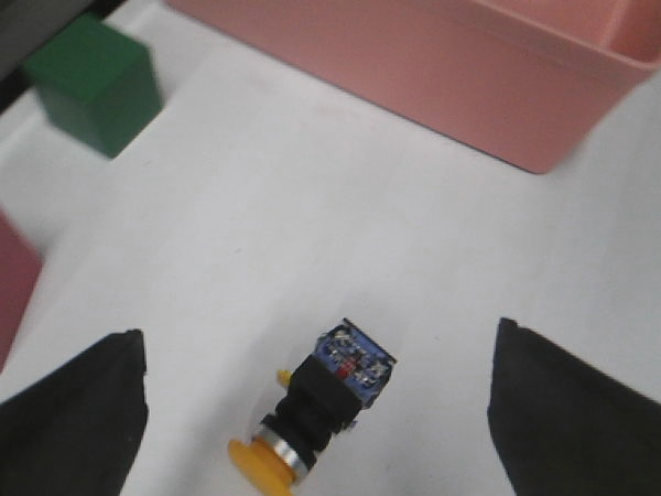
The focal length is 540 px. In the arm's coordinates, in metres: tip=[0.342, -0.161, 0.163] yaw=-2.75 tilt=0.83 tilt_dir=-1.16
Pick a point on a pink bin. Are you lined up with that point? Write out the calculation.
Pink bin: pixel (513, 77)
Where the gripper would land if lowered straight down: (309, 456)
Gap right in the image ≈ 0.097 m
Gap up in the image ≈ 0.176 m
Image right, in the arm's axes = (cos(yaw), sin(yaw)) = (cos(-2.75), sin(-2.75)) = (-0.924, -0.382)
Image up, in the arm's axes = (-sin(yaw), cos(yaw)) = (0.382, -0.924)
Move = gap right × image right + gap up × image up = 0.097 × (-0.924, -0.382) + 0.176 × (0.382, -0.924) = (-0.022, -0.200) m
Target = tip + move = (0.342, -0.161) + (-0.022, -0.200) = (0.320, -0.361) m
Distance to move = √((-0.022)² + (-0.200)²) = 0.201 m
Lined up (within 0.02 m)? 0.201 ≥ 0.02, so no
